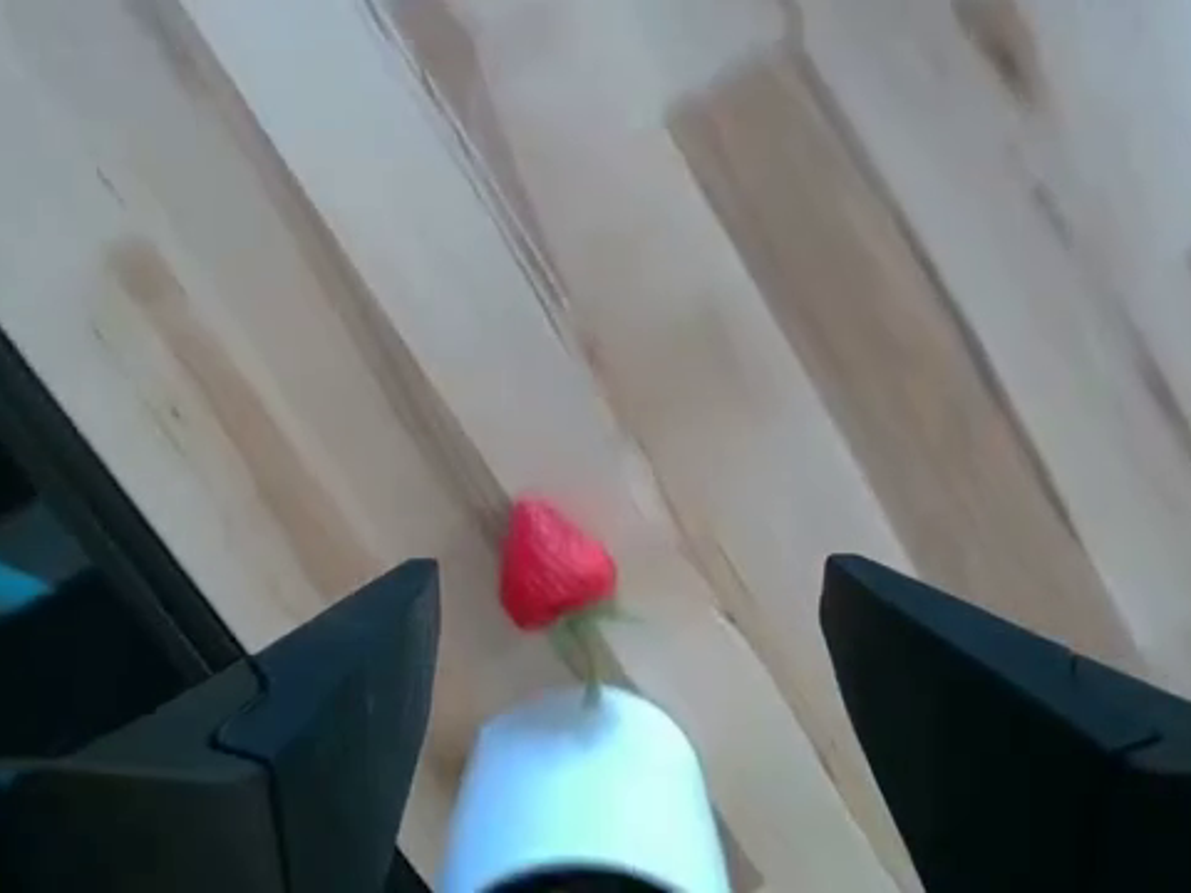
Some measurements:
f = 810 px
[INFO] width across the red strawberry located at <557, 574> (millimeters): 30
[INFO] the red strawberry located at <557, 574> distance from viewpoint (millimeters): 207
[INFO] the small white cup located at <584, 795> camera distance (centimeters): 19
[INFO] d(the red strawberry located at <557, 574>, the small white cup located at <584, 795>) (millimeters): 53
